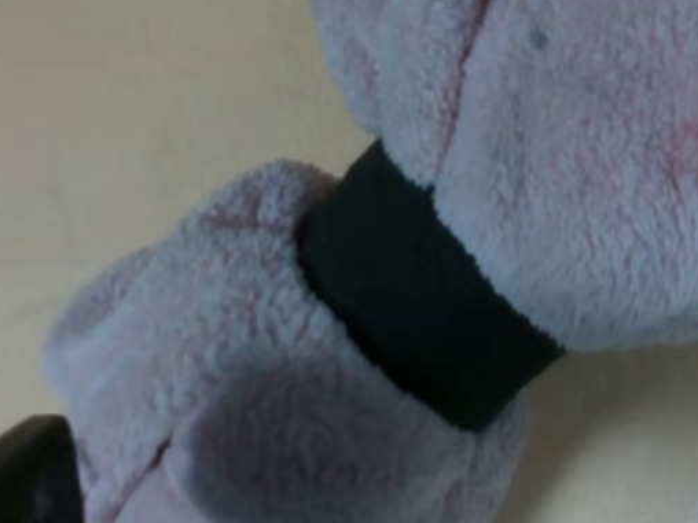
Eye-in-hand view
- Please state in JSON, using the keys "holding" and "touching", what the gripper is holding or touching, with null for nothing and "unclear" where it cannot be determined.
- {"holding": null, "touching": "unclear"}
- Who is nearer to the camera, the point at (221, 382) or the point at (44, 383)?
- The point at (221, 382).
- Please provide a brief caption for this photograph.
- Fuzzy fabric bound at its middle
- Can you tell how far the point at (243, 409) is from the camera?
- Around 144 millimeters.
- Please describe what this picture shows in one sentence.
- The picture shows a soft, pale pinkish-grey plush item cinched around its middle by a wide black band, resting on a plain beige surface.
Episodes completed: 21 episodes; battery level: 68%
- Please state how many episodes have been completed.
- A total of 21 episodes have been completed.
